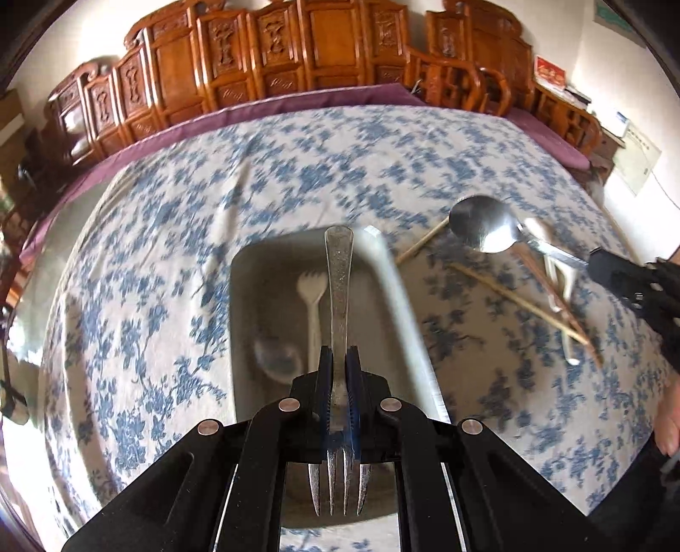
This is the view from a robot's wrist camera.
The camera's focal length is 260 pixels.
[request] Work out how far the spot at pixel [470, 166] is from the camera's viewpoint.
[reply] approx. 35.7 centimetres
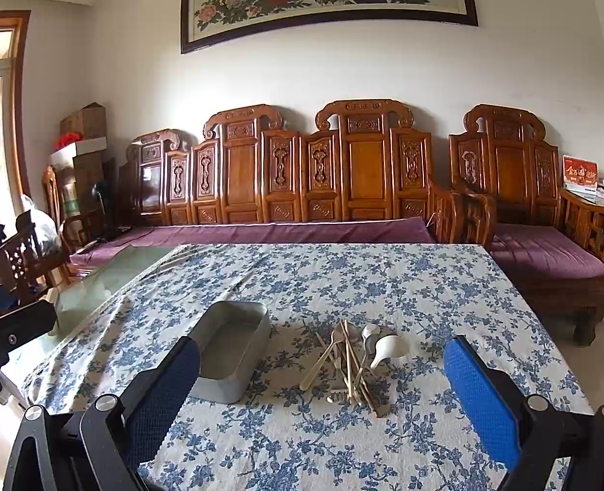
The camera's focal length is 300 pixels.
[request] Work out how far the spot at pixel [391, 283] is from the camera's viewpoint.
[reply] approx. 68.7 centimetres
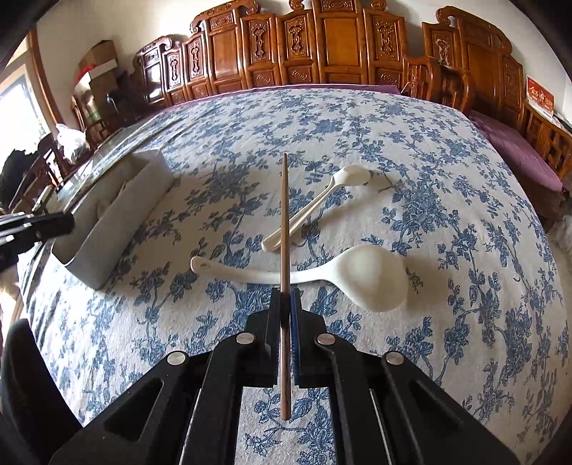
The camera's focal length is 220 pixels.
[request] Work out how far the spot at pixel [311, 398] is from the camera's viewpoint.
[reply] approx. 11.3 centimetres
